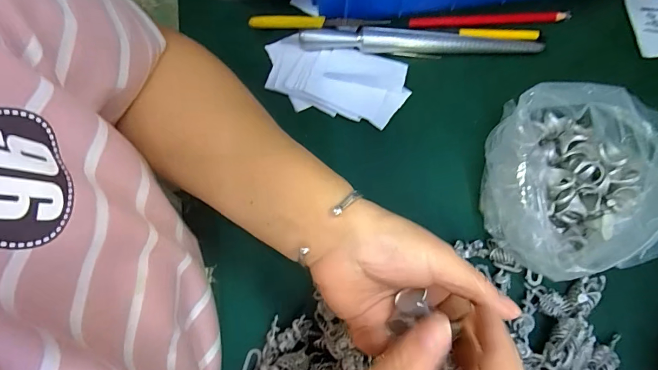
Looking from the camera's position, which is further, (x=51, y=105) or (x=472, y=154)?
(x=472, y=154)

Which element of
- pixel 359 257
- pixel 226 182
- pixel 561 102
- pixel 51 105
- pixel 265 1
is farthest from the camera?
pixel 265 1

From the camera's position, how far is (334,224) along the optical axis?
21.7 cm

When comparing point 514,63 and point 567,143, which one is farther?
point 514,63

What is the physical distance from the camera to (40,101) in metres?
0.164

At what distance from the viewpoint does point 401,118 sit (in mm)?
356

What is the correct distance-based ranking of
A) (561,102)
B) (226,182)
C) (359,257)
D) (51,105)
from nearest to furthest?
(51,105) < (359,257) < (226,182) < (561,102)

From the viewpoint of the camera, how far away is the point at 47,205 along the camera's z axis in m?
0.161

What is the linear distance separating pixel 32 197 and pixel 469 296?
214mm

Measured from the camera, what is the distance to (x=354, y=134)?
1.181 feet

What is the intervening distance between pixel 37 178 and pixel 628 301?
0.426m

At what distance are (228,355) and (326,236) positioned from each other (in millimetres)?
166

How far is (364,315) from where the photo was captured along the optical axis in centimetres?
23.5

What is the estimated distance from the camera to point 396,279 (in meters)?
0.212

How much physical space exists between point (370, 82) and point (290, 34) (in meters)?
0.095

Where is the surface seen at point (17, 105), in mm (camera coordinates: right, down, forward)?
(-126, -32, 157)

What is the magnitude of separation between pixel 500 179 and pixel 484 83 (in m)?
0.117

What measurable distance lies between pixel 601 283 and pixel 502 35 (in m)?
0.250

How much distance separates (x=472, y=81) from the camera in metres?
0.366

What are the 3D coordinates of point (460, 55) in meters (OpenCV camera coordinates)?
(0.133, -0.130, 0.371)

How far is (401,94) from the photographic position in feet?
1.184

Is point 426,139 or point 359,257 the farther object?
point 426,139

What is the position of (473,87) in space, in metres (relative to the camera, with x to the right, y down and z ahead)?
(0.144, -0.097, 0.365)
